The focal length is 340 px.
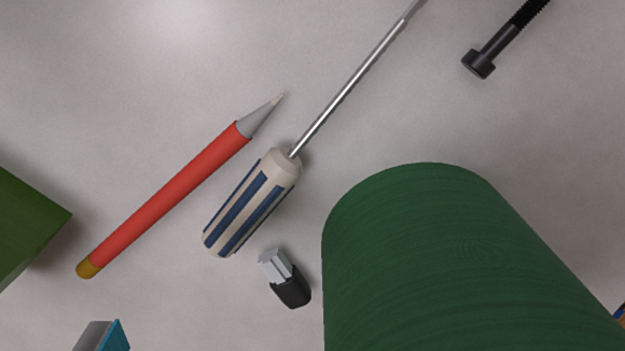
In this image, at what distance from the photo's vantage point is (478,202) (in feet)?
0.40

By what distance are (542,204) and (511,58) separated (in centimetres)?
7.2

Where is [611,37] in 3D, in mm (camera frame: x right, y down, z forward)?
(106, -49, 125)

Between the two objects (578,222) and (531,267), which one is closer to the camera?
(531,267)

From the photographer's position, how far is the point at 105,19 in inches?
4.75

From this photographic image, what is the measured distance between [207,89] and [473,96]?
105mm

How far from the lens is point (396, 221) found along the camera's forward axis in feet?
0.39

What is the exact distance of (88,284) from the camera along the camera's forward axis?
0.18 meters

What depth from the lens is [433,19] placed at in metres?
0.12

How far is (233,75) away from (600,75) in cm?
13.9

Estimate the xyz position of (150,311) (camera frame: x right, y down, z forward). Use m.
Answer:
(-0.097, 0.081, 0.196)

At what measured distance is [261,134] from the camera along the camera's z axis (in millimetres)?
142

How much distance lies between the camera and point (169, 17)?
0.396 feet

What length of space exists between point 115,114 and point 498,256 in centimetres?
14.8

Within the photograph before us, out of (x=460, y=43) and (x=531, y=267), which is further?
(x=460, y=43)

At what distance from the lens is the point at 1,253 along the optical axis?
0.13 m

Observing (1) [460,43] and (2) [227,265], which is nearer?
(1) [460,43]
